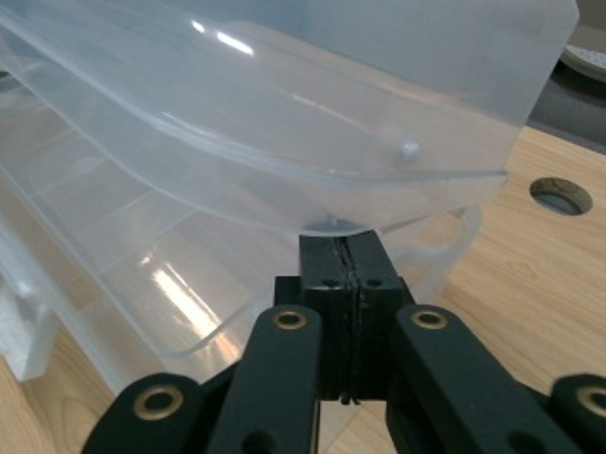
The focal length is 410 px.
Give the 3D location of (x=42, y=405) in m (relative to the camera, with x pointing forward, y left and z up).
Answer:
(0.245, 0.157, -0.108)

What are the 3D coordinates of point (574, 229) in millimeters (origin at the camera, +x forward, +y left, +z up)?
(330, -218, -2)

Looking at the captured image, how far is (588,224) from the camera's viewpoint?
0.33m

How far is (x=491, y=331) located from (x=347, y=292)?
0.23 meters

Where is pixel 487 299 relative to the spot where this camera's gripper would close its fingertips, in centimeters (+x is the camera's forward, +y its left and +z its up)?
(17.5, -12.1, -4.4)

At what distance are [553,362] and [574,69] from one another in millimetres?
1741

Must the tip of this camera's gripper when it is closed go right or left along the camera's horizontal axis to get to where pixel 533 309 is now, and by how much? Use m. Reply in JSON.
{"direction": "right", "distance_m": 0.150}

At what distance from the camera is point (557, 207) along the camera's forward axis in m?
0.35

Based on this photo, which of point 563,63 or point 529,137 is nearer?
point 529,137

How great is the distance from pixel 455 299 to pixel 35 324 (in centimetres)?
25.4

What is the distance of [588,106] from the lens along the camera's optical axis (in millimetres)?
1519

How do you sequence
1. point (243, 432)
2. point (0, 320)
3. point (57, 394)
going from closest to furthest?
point (243, 432) < point (0, 320) < point (57, 394)

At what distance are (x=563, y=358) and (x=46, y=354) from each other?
0.974ft

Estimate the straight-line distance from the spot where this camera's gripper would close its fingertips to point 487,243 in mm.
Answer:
252

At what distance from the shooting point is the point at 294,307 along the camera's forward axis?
3.01 inches

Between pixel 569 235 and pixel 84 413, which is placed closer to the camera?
pixel 84 413

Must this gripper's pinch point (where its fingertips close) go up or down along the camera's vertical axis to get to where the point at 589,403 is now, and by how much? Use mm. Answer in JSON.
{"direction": "down", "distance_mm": 17}

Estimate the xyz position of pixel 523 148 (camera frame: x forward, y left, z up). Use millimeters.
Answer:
(405, -216, 77)

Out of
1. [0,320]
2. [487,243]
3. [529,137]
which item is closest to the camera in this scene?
[0,320]

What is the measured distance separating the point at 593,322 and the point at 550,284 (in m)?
0.04

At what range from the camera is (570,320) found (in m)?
0.28

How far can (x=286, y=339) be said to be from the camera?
6.7 centimetres

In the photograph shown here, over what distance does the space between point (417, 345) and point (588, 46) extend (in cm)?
144.3

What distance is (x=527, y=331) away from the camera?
270mm

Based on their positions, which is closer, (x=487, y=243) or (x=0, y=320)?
(x=0, y=320)

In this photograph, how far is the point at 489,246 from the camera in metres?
0.32

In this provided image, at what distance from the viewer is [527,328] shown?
27.2 cm
